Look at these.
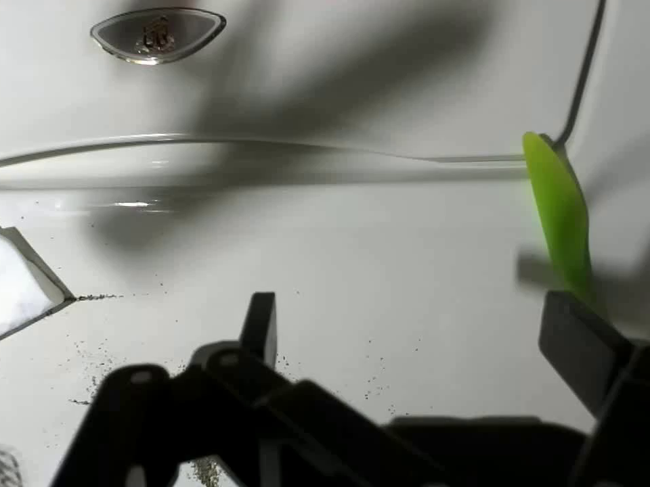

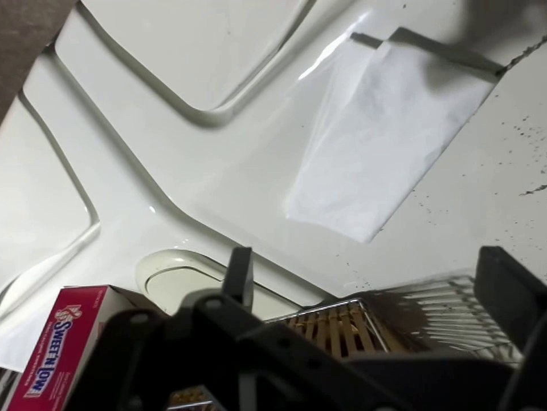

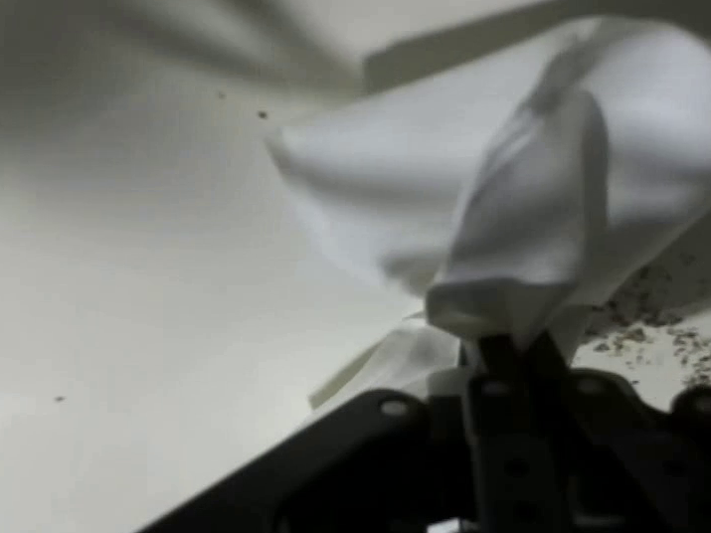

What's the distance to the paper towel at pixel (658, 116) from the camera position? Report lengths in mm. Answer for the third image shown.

approximately 124 mm

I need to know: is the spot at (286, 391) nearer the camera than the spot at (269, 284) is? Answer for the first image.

yes

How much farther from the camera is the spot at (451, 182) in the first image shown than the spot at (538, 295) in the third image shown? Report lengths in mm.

155 mm

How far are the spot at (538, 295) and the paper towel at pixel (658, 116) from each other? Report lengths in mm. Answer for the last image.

approximately 40 mm

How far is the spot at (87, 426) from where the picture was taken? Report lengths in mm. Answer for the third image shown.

approximately 183 mm

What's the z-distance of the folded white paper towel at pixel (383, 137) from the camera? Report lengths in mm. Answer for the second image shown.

approximately 279 mm

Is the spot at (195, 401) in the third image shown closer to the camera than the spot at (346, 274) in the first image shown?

yes

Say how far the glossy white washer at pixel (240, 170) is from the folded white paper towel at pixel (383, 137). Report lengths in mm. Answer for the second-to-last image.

approximately 110 mm

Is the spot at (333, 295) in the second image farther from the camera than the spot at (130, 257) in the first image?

yes

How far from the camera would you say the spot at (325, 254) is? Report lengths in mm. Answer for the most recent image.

approximately 156 mm

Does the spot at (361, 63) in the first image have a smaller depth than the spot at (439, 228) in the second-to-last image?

yes

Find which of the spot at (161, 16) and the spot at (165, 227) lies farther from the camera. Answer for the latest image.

the spot at (165, 227)

